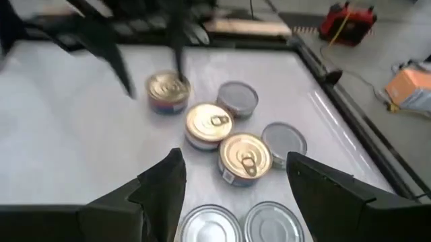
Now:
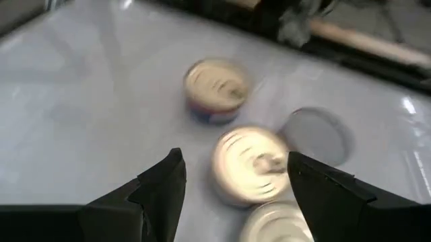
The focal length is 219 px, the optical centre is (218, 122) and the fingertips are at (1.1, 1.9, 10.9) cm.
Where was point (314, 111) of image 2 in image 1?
[232, 84]
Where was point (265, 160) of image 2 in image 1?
[217, 118]
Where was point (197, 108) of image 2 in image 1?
[161, 106]
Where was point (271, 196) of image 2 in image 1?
[227, 133]
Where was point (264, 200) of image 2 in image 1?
[224, 136]
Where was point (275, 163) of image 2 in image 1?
[222, 117]
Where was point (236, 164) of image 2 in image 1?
[202, 126]
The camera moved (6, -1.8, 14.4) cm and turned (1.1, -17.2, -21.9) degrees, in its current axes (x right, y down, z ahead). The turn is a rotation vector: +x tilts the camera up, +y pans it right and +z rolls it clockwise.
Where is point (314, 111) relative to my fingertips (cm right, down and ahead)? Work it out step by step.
Match in image 1: (232, 84)
Lens distortion: small
Corrected for the turn = (232, 84) rotated by (-1.1, 17.2, 21.9) degrees = (313, 107)
Disparity in y = 107 - 111 = -4 px, too small to triangulate
Depth ≈ 29.1 cm
Right of the camera ≈ 12.9 cm
Down from the camera ≈ -1.4 cm
Offset = (right, down, depth) - fingertips = (12.9, -1.4, 29.1) - (1.1, 1.9, 10.9) = (11.8, -3.3, 18.2) cm
Is that point where the fingertips would close? no
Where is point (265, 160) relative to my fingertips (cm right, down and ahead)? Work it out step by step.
Match in image 1: (217, 118)
Lens distortion: small
Corrected for the turn = (217, 118) rotated by (-1.1, 17.2, 21.9) degrees = (284, 135)
Disparity in y = 135 - 160 = -25 px
Pixels from centre = 135 - 122 = 13 px
Depth = (focal length × move down - pixels from centre × move ahead) / disparity = (219 × (-1.8) - 13 × 14.4) / (-25) = (-394.2 - 187.2) / (-25) = -581.4 / (-25) = 23.3 cm
Right of the camera = (x - centre x) × depth / focal length = (265 - 218) × 23.3 / 219 = 5.0 cm
Down from the camera = (y - centre y) × depth / focal length = (160 - 122) × 23.3 / 219 = 4.0 cm
Offset = (right, down, depth) - fingertips = (5.0, 4.0, 23.3) - (1.1, 1.9, 10.9) = (3.9, 2.1, 12.4) cm
Is that point where the fingertips would close? no
